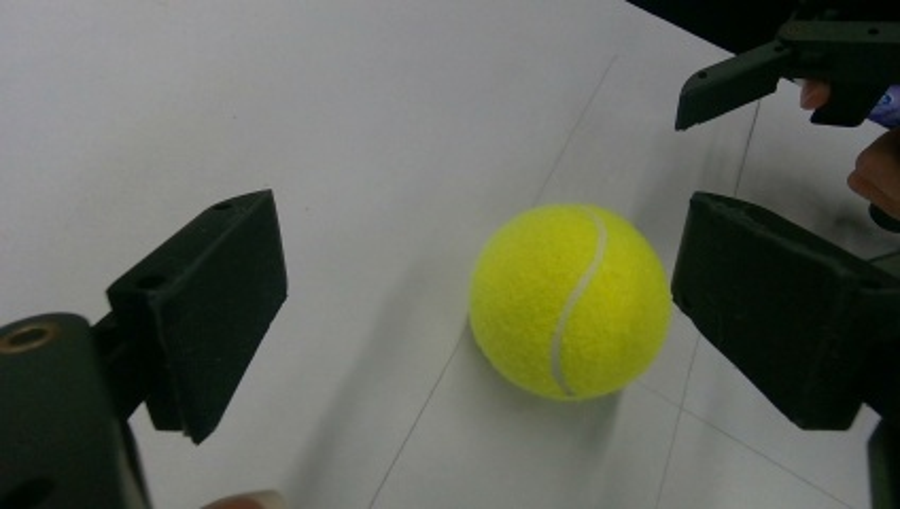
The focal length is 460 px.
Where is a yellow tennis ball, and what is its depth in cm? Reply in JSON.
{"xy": [569, 302], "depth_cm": 13.1}
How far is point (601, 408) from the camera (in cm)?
18.3
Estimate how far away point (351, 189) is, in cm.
20.4
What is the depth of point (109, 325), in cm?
6.5
